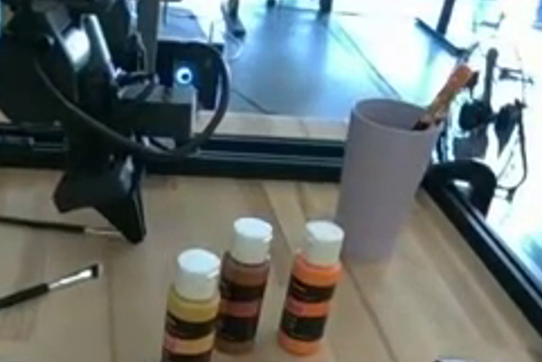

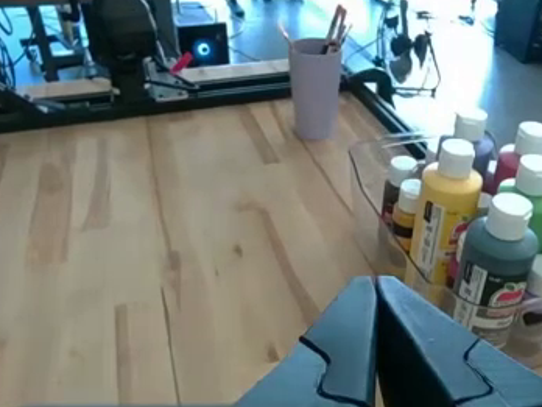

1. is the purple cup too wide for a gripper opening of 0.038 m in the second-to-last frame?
yes
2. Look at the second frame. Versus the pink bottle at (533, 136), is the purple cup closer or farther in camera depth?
farther
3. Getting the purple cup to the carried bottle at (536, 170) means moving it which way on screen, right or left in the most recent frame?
right
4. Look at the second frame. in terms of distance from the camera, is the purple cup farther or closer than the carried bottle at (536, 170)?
farther
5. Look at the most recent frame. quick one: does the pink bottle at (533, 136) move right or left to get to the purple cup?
left
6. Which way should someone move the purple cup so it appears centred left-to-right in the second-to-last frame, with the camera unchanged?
left
